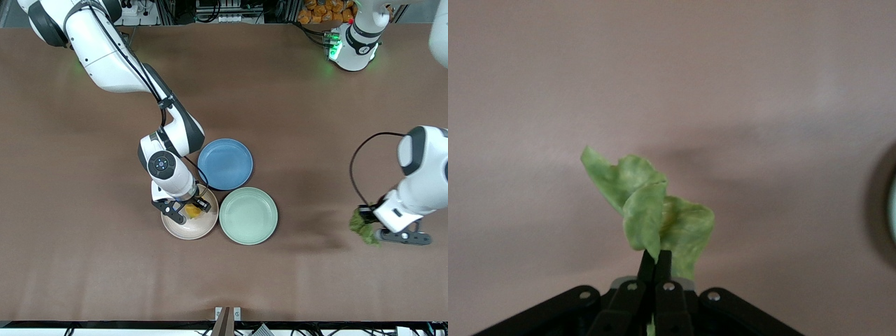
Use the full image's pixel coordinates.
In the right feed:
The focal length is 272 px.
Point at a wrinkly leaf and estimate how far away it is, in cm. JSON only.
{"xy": [651, 206], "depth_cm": 14.9}
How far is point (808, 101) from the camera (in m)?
0.326
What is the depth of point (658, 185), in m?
0.151
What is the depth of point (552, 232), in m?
0.319
